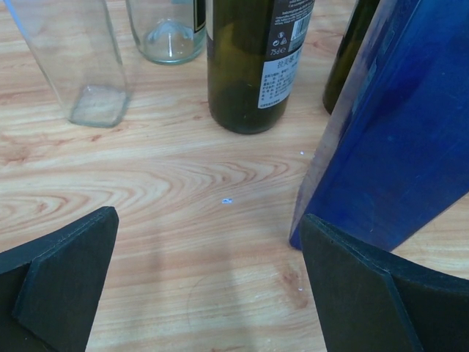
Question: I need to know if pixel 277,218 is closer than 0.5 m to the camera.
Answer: Yes

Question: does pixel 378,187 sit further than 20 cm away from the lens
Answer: No

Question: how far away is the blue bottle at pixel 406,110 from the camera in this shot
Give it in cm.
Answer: Estimated at 11.9 cm.

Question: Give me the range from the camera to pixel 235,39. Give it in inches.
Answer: I'd say 8.5 in.

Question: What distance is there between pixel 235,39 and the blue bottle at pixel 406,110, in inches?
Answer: ~5.2 in

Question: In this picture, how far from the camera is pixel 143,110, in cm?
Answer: About 30.5 cm from the camera.

